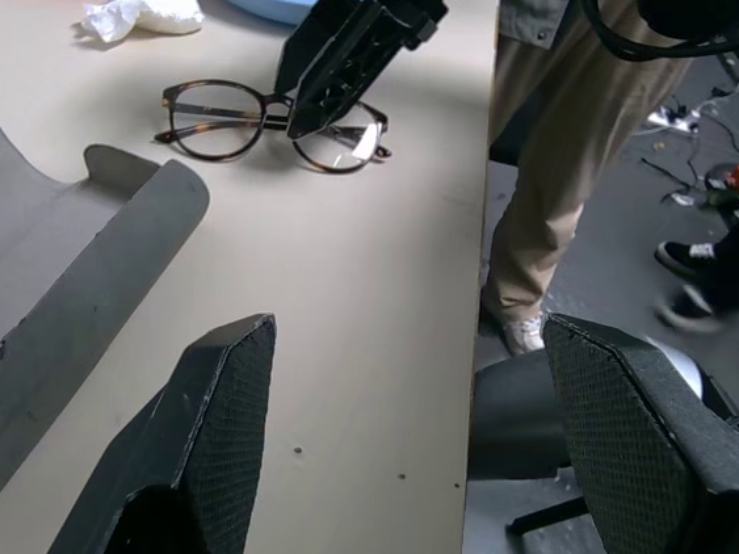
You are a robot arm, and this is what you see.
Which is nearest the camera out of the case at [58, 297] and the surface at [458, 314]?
Should be the case at [58, 297].
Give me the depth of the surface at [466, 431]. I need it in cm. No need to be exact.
Somewhere near 19cm.
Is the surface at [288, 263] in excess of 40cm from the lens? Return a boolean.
False
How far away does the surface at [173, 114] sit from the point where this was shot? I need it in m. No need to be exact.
Estimated at 0.30m.
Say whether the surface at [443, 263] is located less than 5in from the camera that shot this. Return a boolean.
False
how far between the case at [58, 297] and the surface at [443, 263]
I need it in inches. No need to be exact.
I'd say 6in.
